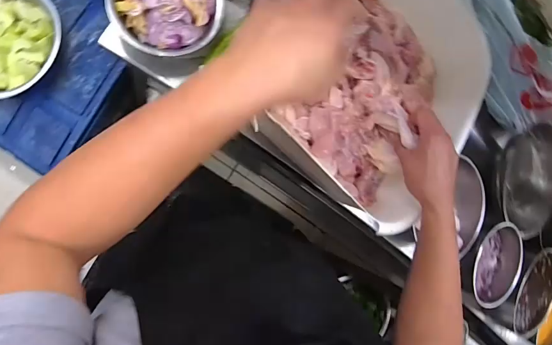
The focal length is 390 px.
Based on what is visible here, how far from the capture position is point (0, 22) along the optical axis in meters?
0.689

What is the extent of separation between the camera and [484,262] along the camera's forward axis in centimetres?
76.3

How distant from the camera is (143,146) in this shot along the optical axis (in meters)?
0.266

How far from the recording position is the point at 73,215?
0.856 feet

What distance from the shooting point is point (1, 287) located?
204 millimetres

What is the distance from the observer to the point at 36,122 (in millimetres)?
778

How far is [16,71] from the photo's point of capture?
0.707 meters

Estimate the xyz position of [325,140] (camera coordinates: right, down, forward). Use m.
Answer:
(0.073, -0.046, 0.574)

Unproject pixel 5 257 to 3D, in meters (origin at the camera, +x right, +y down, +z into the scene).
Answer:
(-0.186, 0.064, 0.225)

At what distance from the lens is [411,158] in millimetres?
500

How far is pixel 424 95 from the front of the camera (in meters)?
0.655
